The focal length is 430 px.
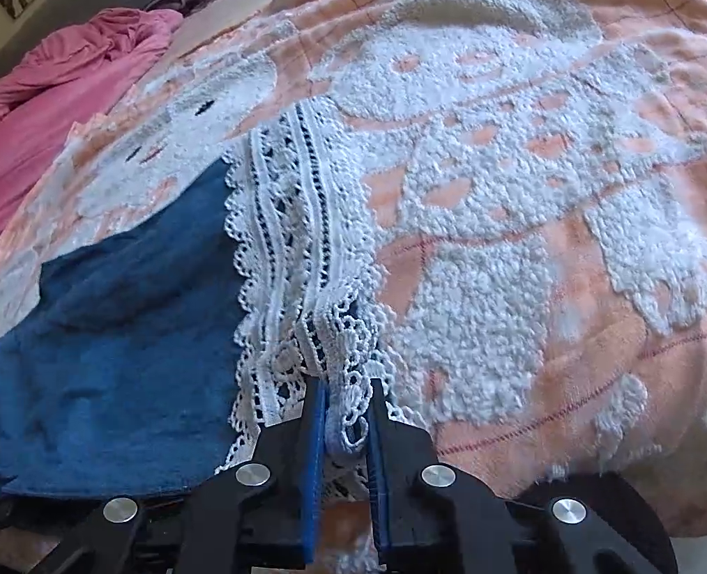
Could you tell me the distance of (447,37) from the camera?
0.269 metres

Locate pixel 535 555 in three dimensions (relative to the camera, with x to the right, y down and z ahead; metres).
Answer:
(0.034, 0.049, 0.062)

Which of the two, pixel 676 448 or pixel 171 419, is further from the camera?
pixel 171 419

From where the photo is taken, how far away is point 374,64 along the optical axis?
28.2 centimetres

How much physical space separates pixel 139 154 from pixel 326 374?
42.8 cm

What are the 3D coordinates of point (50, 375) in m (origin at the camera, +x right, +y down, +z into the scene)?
(-0.204, 0.060, 0.232)

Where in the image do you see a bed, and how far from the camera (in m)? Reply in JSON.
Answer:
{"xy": [696, 261], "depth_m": 0.116}

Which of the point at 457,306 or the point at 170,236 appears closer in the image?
the point at 457,306

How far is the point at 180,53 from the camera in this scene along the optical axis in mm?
859

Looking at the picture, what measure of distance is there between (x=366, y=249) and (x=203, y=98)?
38.3 cm

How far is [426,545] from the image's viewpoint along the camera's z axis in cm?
6.3

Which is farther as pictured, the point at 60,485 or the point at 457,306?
the point at 60,485

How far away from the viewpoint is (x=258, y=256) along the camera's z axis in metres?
0.189

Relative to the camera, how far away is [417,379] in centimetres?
14.0

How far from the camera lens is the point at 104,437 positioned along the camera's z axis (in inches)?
7.38

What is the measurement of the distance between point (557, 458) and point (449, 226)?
0.099 m

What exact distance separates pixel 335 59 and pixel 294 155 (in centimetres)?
18.8

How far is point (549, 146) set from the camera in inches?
6.88

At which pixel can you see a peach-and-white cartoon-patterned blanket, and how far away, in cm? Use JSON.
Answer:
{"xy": [522, 163], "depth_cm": 17.4}
